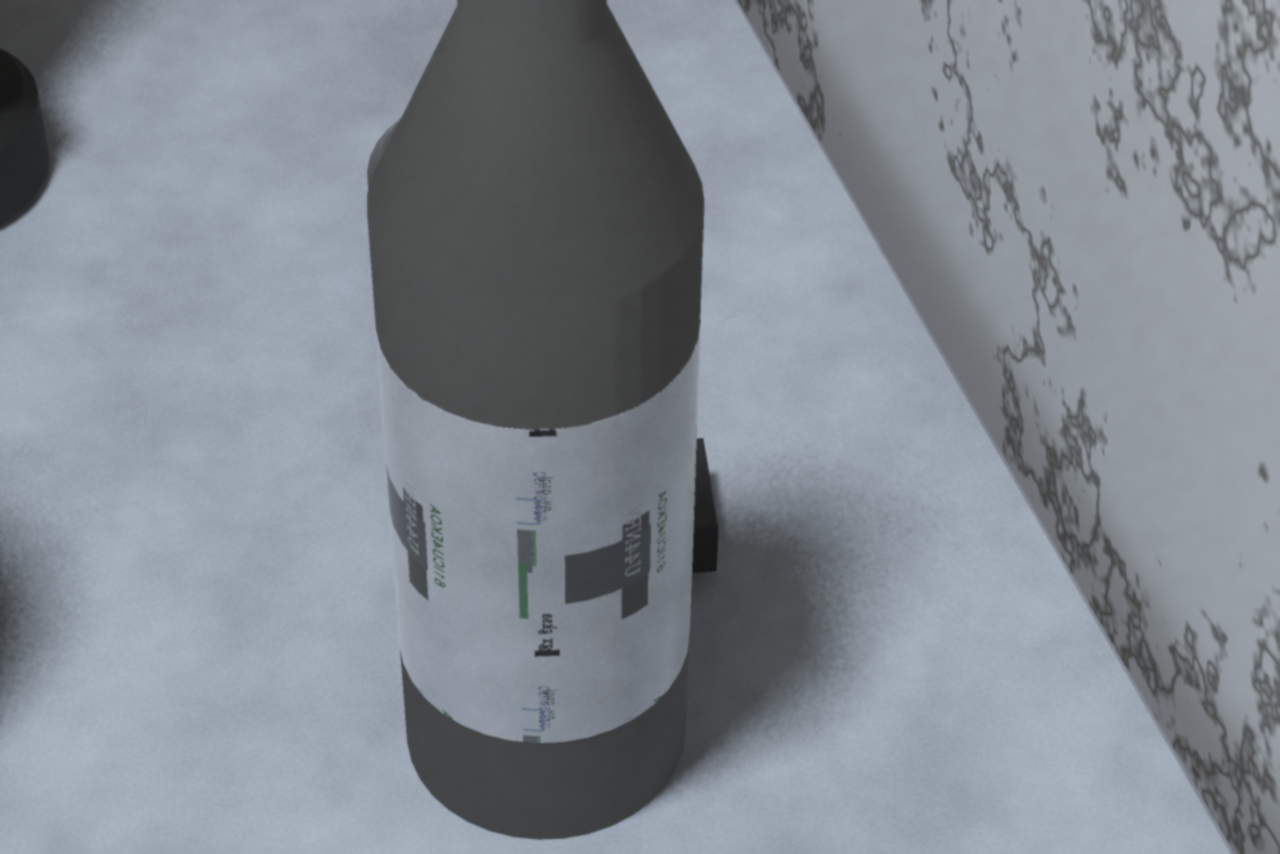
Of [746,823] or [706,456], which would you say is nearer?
[746,823]

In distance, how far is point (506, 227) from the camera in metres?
0.58

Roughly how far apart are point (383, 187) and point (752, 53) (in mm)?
384

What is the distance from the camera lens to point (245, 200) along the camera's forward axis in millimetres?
904

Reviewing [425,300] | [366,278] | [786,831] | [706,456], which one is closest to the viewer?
[425,300]

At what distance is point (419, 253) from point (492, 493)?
0.07 meters

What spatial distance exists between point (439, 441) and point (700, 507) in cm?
16.6

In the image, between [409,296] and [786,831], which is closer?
[409,296]

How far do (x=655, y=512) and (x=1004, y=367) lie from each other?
23.4 centimetres

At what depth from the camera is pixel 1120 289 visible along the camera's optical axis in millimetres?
753

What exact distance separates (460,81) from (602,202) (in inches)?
1.56

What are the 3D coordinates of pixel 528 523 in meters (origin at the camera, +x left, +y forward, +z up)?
(0.026, 0.633, -0.022)

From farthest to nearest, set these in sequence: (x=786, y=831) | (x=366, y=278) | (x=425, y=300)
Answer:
(x=366, y=278) > (x=786, y=831) > (x=425, y=300)

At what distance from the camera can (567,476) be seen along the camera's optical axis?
0.62 meters

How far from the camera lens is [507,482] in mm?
625

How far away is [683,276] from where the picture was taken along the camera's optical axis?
60.7cm

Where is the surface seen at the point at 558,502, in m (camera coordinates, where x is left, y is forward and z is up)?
(0.019, 0.629, -0.017)

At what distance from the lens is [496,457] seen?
62.0 cm

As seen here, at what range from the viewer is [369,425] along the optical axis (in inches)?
32.60

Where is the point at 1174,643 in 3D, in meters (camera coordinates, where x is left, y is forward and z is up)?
(-0.150, 0.767, -0.061)

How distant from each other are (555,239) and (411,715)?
18.3 cm

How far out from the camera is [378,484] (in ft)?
2.66

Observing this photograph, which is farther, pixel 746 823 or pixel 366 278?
pixel 366 278
